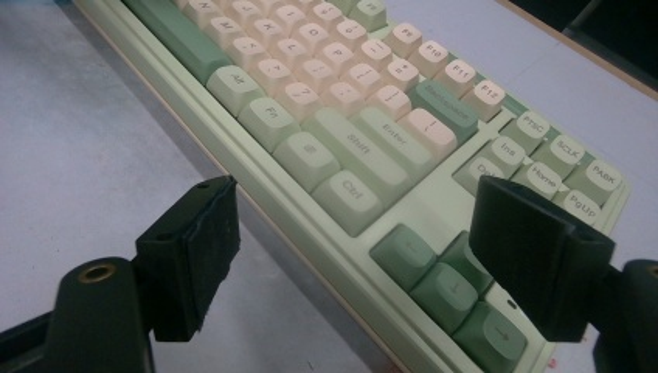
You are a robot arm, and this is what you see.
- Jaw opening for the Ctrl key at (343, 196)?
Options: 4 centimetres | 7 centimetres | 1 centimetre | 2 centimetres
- 2 centimetres
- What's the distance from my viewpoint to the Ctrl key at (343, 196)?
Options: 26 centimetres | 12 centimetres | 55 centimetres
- 12 centimetres
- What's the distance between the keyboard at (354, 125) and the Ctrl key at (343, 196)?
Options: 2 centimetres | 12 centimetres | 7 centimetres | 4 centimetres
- 4 centimetres
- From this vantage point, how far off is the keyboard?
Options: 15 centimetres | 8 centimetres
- 15 centimetres
